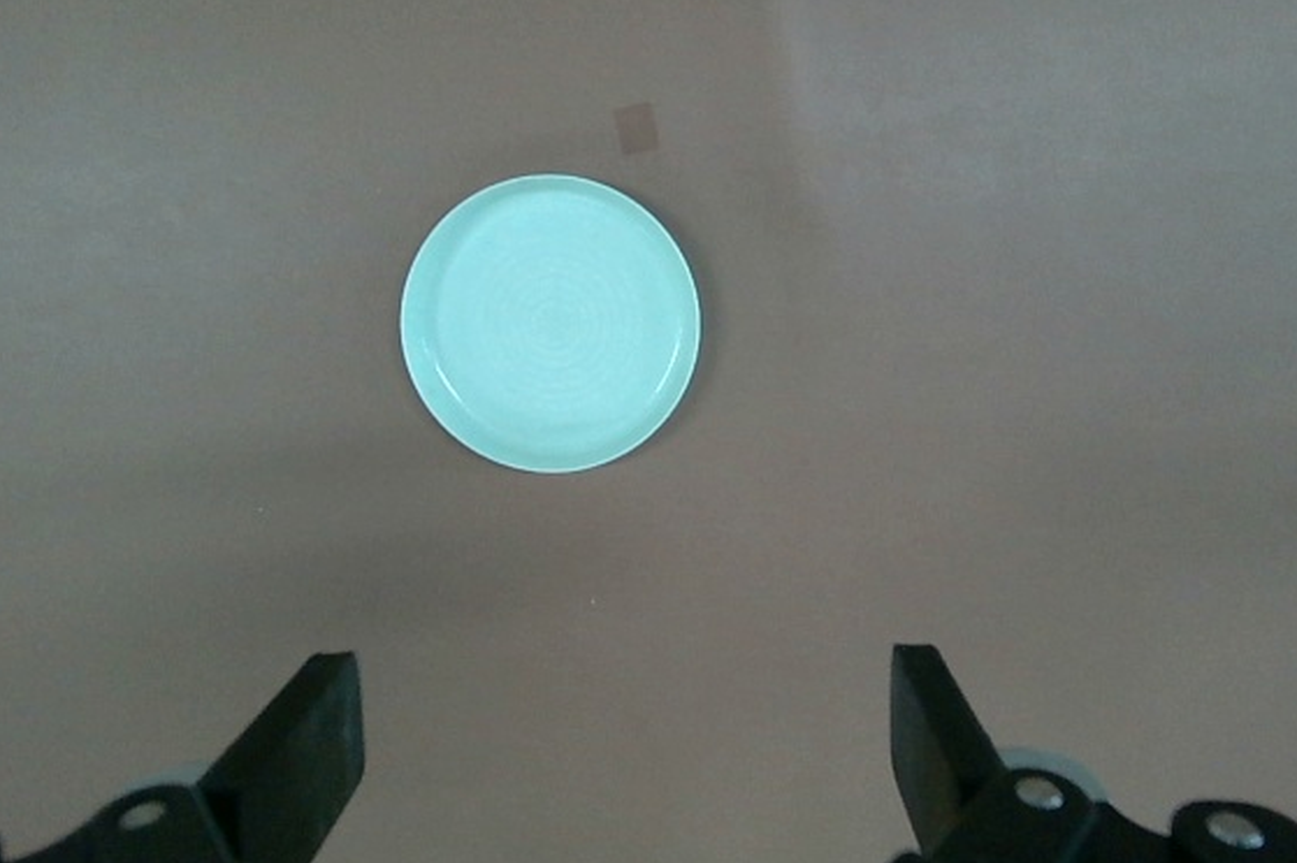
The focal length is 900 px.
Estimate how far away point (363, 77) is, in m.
0.559
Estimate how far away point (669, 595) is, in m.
0.588
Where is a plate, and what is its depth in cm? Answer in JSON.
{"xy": [548, 302], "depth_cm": 57.0}
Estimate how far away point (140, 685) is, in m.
0.588
